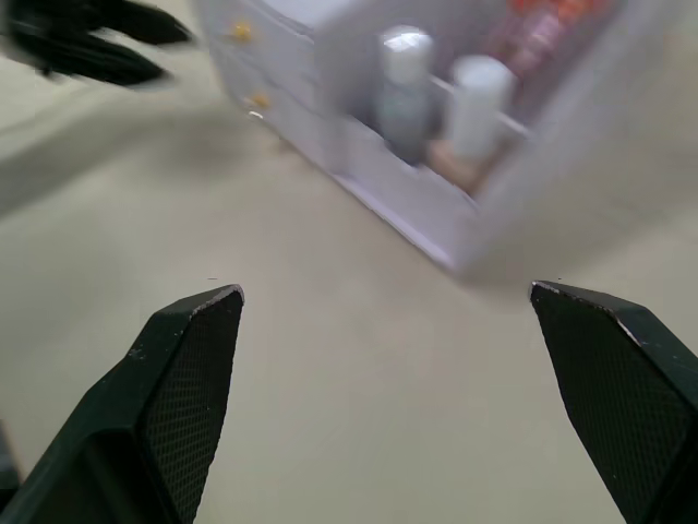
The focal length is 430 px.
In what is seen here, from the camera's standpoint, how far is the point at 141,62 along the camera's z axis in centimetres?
28.2

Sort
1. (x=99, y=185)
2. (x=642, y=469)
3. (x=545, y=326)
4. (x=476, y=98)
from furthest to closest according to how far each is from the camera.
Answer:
(x=99, y=185) → (x=476, y=98) → (x=545, y=326) → (x=642, y=469)

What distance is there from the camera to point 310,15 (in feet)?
0.736

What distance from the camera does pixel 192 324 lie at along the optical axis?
0.235ft

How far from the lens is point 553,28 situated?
0.270 meters

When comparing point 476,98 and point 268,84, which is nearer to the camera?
point 476,98

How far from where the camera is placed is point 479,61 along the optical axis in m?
0.199

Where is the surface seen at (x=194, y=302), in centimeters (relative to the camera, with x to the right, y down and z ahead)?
(-2.9, 0.8, 8.0)

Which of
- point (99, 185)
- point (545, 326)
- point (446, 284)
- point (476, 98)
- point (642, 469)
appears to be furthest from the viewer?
point (99, 185)

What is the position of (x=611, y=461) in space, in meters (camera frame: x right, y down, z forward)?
(0.044, 0.034, 0.071)

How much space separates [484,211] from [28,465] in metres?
0.279

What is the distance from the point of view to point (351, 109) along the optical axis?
276mm

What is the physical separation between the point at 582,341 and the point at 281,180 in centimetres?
27.5

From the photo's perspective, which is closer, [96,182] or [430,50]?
[430,50]

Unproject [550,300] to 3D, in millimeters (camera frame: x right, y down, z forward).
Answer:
(43, 9, 92)

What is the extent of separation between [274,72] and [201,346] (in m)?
0.238

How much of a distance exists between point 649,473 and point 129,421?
7.4 cm

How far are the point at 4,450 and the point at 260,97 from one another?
0.267 meters

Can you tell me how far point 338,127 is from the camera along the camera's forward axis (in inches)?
10.79

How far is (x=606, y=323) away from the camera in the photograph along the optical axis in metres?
0.073

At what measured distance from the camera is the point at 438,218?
24.9 cm

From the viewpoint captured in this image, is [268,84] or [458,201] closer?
[458,201]

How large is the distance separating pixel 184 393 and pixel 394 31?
0.836 ft
